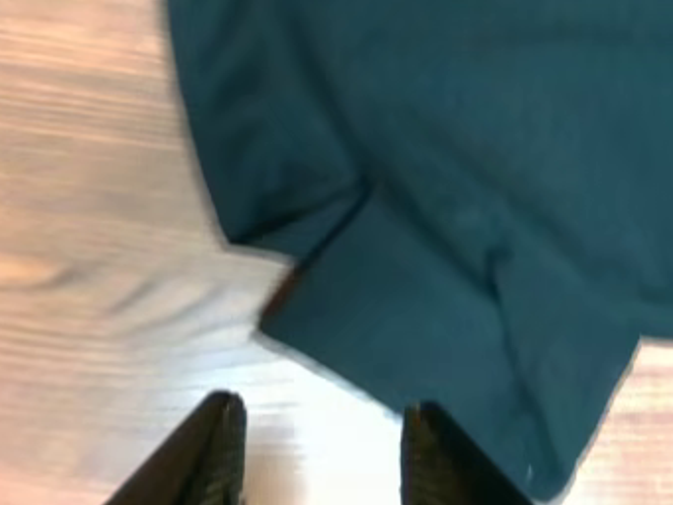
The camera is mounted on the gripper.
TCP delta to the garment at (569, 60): right 9.9 centimetres, up 0.8 centimetres and forward 19.0 centimetres
